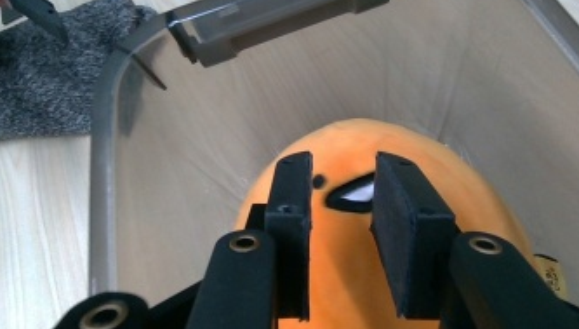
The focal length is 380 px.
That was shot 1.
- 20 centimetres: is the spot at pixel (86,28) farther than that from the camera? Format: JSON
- {"answer": true}
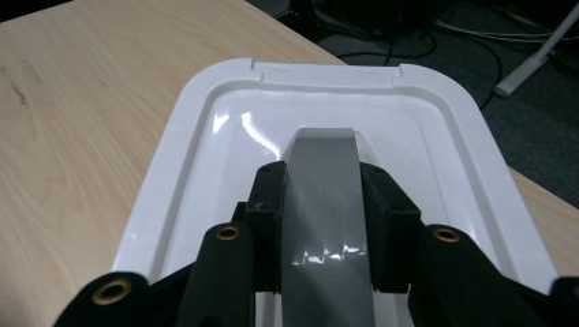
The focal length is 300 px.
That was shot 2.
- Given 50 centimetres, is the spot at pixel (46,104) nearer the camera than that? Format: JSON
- {"answer": true}
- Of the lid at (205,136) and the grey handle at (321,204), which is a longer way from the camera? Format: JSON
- {"answer": "lid"}
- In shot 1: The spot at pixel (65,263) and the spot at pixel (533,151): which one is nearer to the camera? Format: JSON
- {"answer": "spot at pixel (533,151)"}
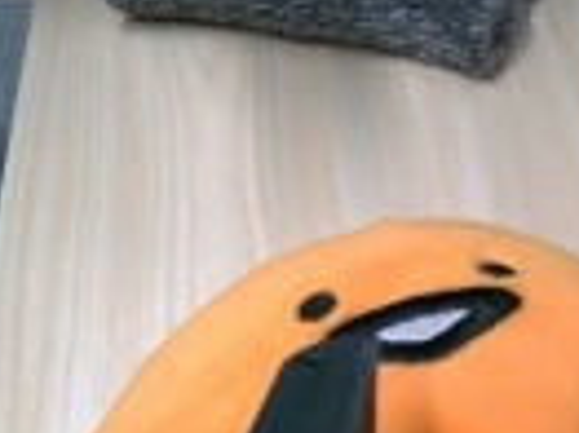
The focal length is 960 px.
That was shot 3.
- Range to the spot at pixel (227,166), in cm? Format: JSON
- {"answer_cm": 31.6}
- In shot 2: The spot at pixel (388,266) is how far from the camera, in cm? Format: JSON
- {"answer_cm": 7.3}
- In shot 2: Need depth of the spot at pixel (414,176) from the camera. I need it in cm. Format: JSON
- {"answer_cm": 14.8}
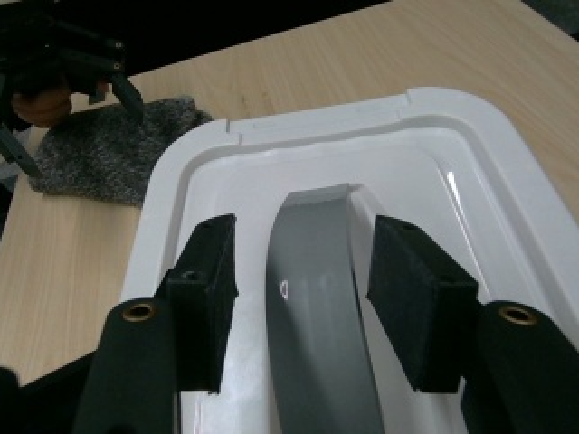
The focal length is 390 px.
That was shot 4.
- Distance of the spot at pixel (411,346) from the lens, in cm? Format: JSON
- {"answer_cm": 8.1}
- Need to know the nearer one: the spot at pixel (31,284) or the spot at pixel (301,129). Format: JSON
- {"answer": "spot at pixel (301,129)"}
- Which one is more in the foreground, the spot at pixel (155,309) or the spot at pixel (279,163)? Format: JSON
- {"answer": "spot at pixel (155,309)"}
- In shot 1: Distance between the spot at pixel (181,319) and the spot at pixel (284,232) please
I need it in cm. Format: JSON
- {"answer_cm": 2.4}
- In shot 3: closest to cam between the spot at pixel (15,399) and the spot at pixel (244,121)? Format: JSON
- {"answer": "spot at pixel (15,399)"}
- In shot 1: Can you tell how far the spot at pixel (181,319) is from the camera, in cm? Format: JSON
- {"answer_cm": 6.6}
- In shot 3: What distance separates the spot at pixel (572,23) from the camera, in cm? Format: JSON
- {"answer_cm": 33.8}
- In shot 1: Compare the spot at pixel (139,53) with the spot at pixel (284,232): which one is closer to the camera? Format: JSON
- {"answer": "spot at pixel (284,232)"}
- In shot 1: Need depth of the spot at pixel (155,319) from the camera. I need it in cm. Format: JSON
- {"answer_cm": 6.3}
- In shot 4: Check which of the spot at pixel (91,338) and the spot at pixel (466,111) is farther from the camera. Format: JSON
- {"answer": "spot at pixel (91,338)"}
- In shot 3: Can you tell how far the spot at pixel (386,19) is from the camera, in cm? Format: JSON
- {"answer_cm": 33.5}
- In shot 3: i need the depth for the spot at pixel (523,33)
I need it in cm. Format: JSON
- {"answer_cm": 33.8}
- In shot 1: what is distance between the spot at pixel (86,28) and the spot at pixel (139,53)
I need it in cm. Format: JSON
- {"answer_cm": 20.5}
